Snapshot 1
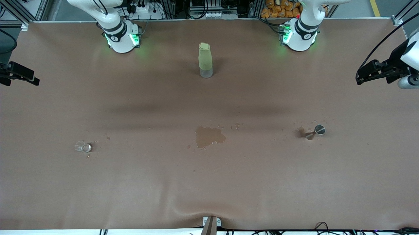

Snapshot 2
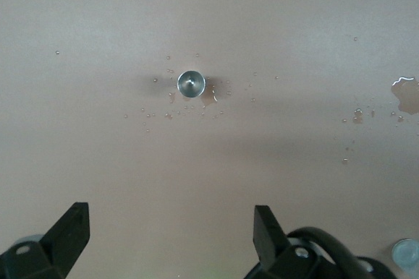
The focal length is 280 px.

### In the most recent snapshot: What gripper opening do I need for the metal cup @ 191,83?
5.0 centimeters

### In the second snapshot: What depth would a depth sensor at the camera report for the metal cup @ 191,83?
50.3 centimeters

